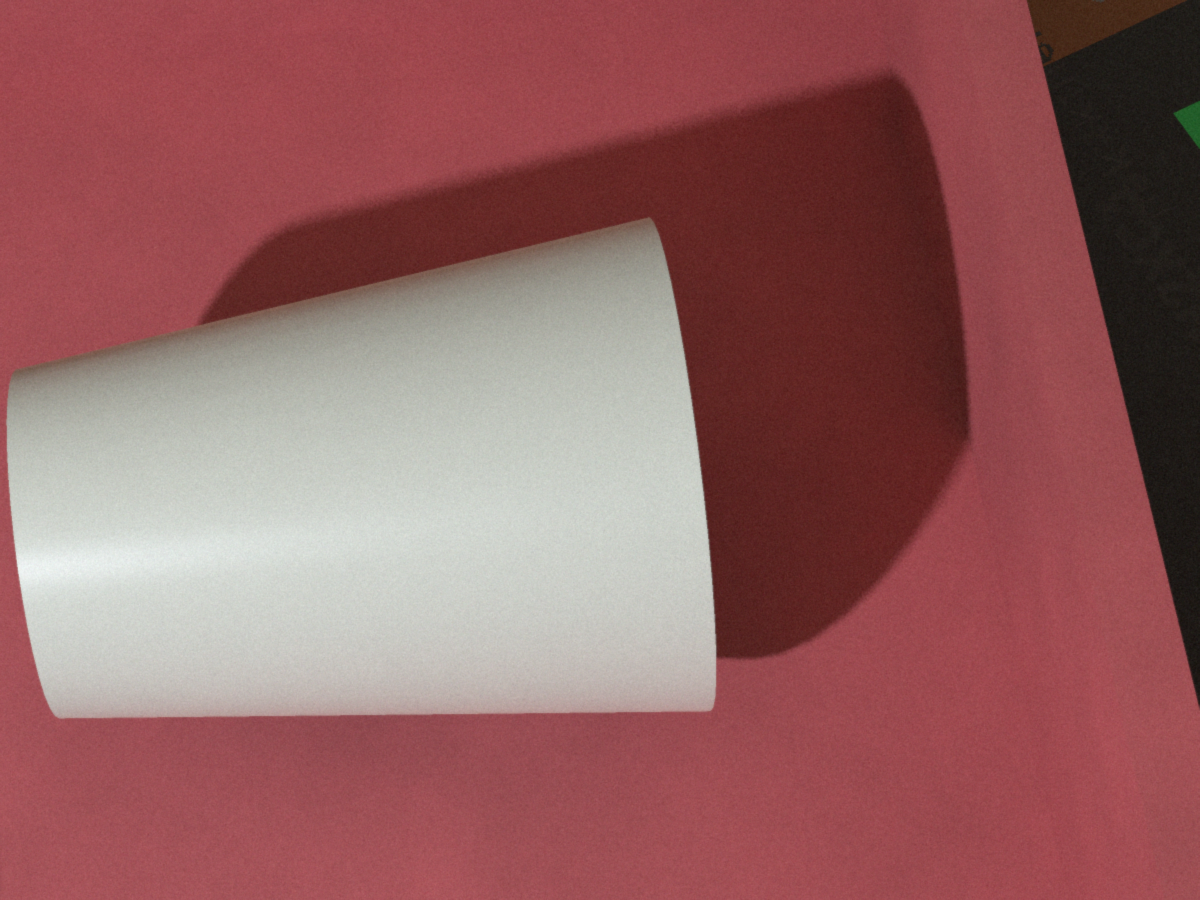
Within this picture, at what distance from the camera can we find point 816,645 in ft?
1.822

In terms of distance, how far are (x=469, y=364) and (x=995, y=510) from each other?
0.118 metres

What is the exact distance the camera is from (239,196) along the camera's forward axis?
23.64 inches

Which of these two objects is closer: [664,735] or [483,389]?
[483,389]

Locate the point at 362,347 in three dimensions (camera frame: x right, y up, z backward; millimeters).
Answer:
(-39, 17, -495)

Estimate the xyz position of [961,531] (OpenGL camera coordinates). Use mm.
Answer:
(68, -15, -566)

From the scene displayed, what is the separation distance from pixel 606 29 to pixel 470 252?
2.33 inches

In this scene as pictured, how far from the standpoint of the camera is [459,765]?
1.788ft

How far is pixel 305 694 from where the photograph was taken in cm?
50.3

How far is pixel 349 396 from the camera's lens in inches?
19.27

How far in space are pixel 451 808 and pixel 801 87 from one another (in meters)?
0.168

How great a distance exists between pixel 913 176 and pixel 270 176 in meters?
0.128

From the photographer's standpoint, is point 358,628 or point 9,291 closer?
point 358,628

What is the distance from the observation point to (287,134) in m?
0.607

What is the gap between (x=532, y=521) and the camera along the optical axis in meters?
0.484

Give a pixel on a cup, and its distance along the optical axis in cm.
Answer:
(377, 501), 48.5 cm

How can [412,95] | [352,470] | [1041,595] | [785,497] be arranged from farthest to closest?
[412,95] > [785,497] > [1041,595] > [352,470]

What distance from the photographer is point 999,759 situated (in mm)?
545
